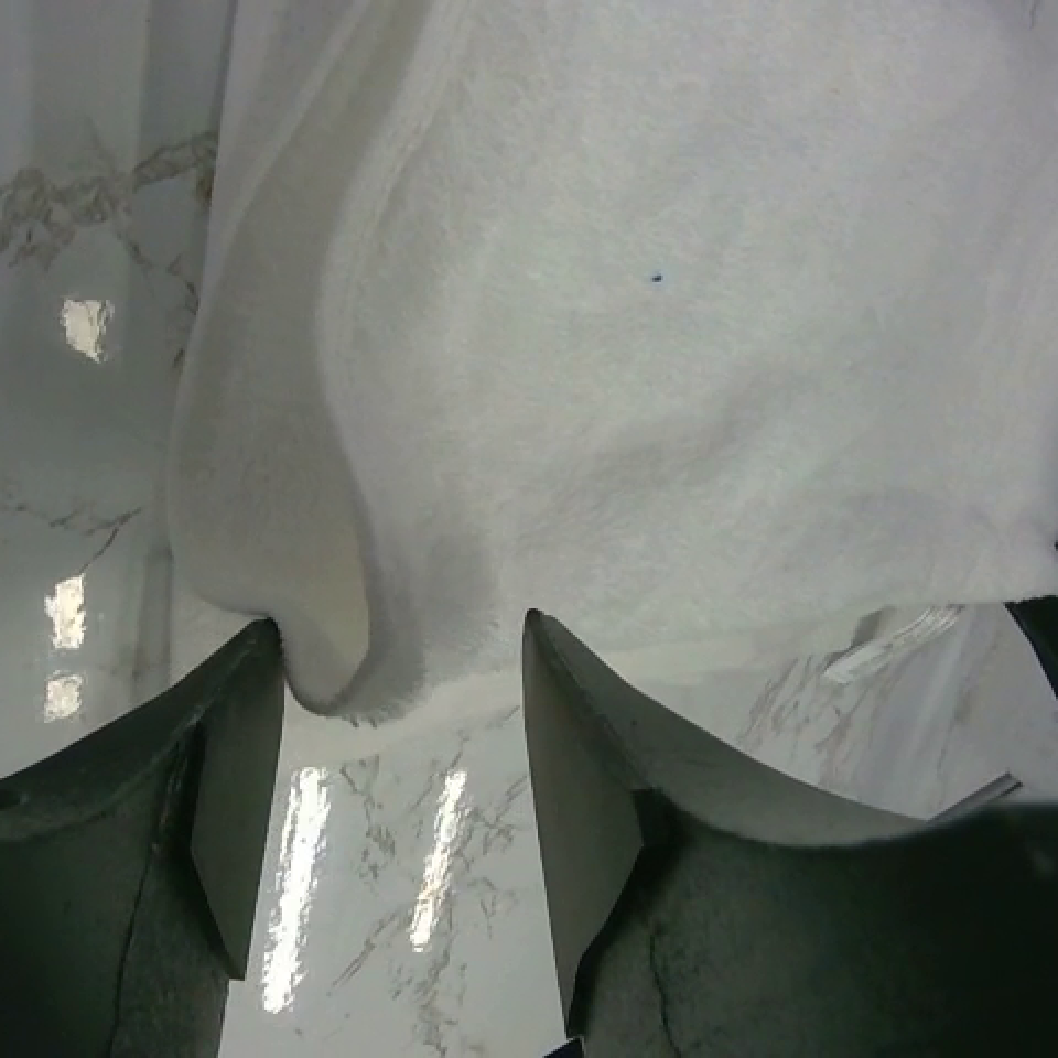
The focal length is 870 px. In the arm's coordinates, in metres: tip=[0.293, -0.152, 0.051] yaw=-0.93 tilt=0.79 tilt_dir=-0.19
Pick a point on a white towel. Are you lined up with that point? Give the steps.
White towel: pixel (653, 320)
Where the gripper would land if lowered straight down: (370, 621)
Error right in the picture ~ 0.076 m
Error up in the picture ~ 0.047 m
Picture right, in the arm's axes = (cos(yaw), sin(yaw)) = (cos(-0.93), sin(-0.93)) = (0.598, -0.802)
Picture up, in the arm's axes = (-sin(yaw), cos(yaw)) = (0.802, 0.598)
Move = error right * picture right + error up * picture up = 0.076 * (0.598, -0.802) + 0.047 * (0.802, 0.598) = (0.083, -0.033) m
New position = tip + move = (0.293, -0.152) + (0.083, -0.033) = (0.376, -0.185) m
Length of the move = sqrt(0.083**2 + (-0.033)**2) = 0.089 m
Lined up (within 0.02 m)? 0.089 >= 0.02, so no
